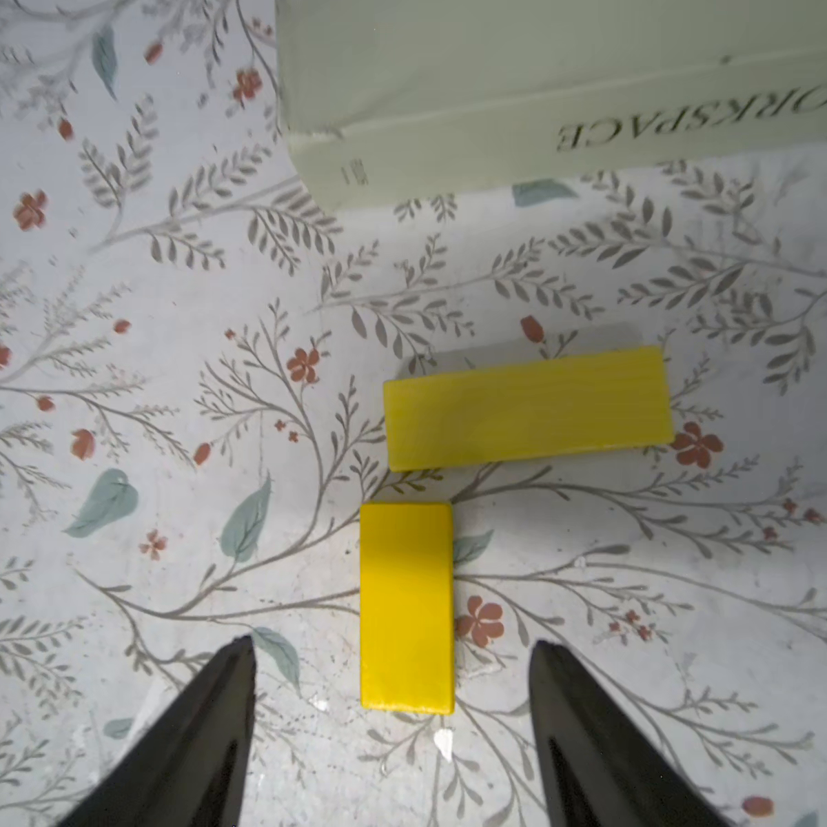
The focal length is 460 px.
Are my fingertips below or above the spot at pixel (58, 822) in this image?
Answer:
In the image, the fingertips are above the spot at pixel (58, 822).
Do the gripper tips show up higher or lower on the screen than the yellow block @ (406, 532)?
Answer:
The gripper tips are lower in the image.
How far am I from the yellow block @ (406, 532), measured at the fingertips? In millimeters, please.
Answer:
From the end effector fingertips to the yellow block @ (406, 532) it is 57 mm.
